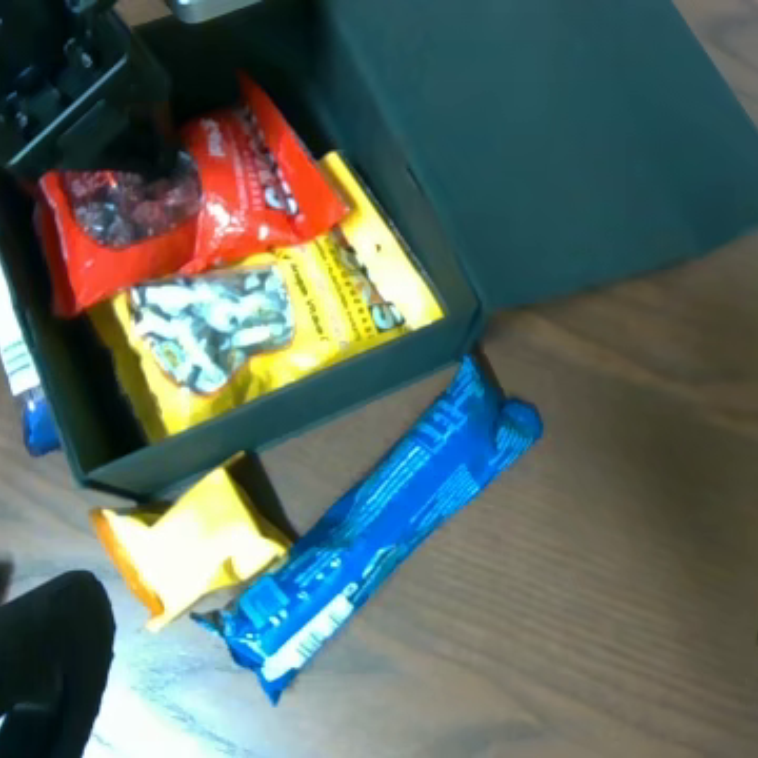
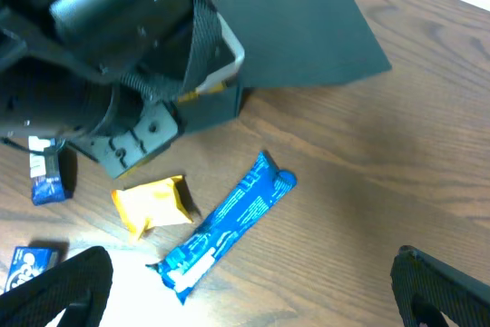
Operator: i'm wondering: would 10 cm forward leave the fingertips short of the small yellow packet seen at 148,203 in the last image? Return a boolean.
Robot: True
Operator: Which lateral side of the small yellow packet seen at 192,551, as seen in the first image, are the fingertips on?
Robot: Right.
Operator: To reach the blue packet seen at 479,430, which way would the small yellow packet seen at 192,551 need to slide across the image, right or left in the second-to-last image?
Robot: Right.
